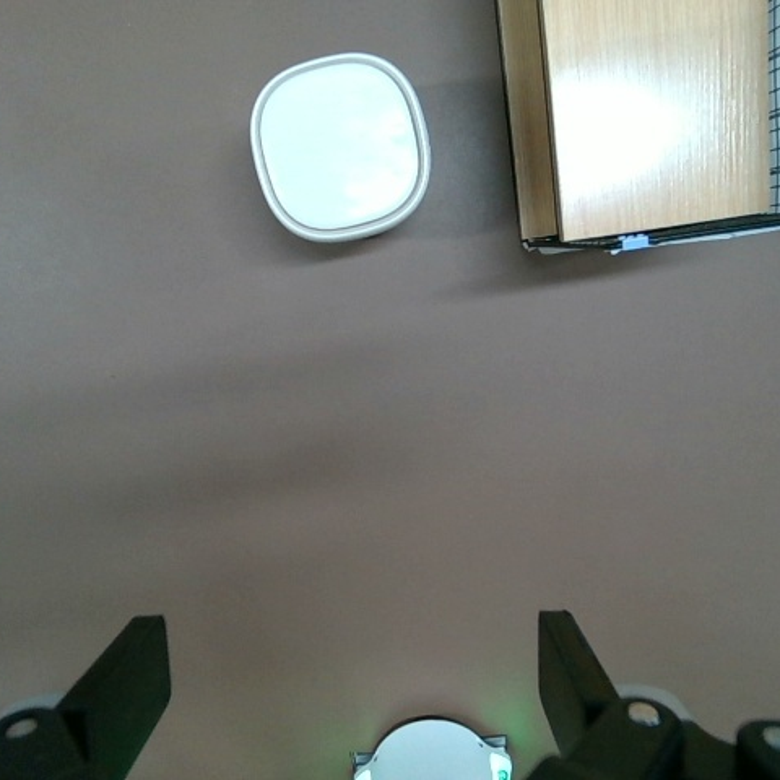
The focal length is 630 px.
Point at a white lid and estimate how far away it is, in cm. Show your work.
Position in the image: (338, 137)
Edge pixels: (321, 59), (360, 236)
Size in pixels = √((360 − 321)² + (236 − 59)²) = 181 px
Real size ≈ 13.1 cm
Depth = focal length × real size / size in pixels = 630 × 13.1 / 181 = 45.6 cm
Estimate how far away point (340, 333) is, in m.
0.64
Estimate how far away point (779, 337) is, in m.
0.65
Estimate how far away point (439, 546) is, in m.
0.69
